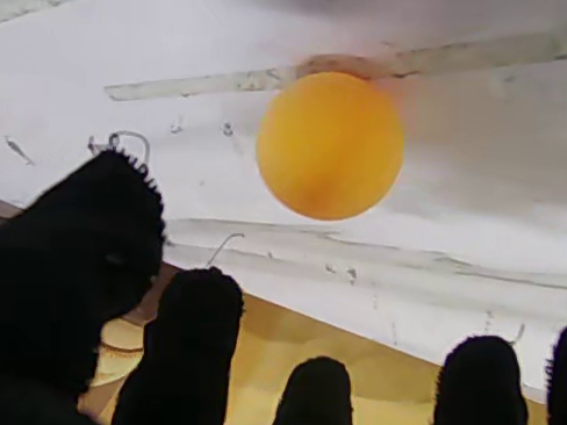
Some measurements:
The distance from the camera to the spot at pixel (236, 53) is 0.191m.
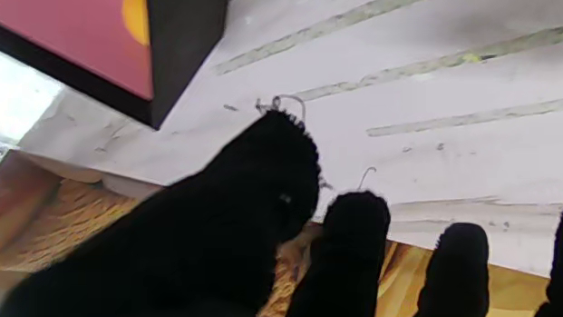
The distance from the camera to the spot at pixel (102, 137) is 0.609m.
